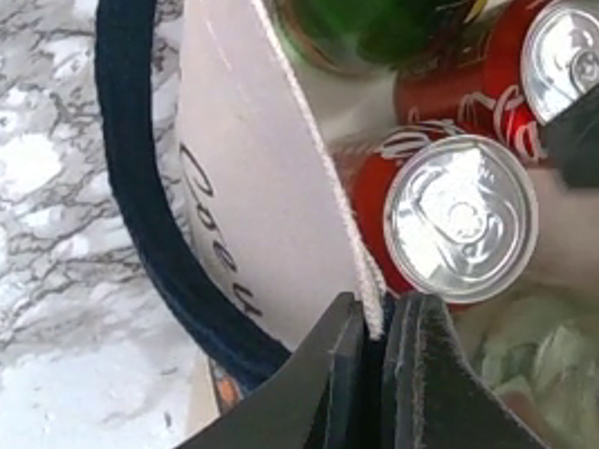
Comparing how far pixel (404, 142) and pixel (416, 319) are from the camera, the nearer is pixel (416, 319).
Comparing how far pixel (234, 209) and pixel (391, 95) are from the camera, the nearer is pixel (234, 209).
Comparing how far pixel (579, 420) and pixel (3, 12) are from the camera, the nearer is pixel (579, 420).
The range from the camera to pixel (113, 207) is 366 mm.
